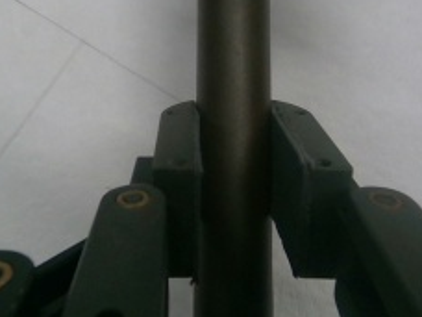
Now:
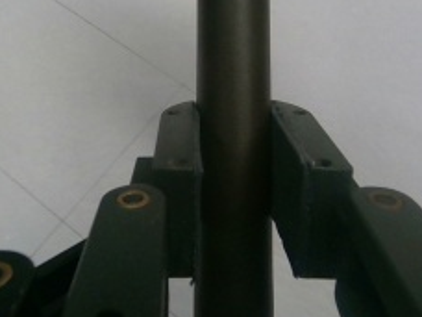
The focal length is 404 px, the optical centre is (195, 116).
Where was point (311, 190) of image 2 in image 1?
on the gripper
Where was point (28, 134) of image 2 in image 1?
out of view
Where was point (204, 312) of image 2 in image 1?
on the gripper
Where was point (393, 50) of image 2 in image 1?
out of view
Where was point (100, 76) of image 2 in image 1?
out of view
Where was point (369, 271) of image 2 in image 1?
on the gripper
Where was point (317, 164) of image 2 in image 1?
on the gripper
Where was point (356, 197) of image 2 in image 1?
on the gripper
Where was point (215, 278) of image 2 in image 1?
on the gripper
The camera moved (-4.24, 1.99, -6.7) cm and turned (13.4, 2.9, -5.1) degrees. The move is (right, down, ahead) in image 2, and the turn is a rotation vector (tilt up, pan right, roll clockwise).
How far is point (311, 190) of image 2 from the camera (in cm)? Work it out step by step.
Same point in image 1: it moves with the camera, so can't triangulate
Depth by eye ≈ 7.2 cm
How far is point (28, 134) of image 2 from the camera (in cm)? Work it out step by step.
Same point in image 1: out of view, so can't triangulate
Depth by eye ≈ 20.6 cm
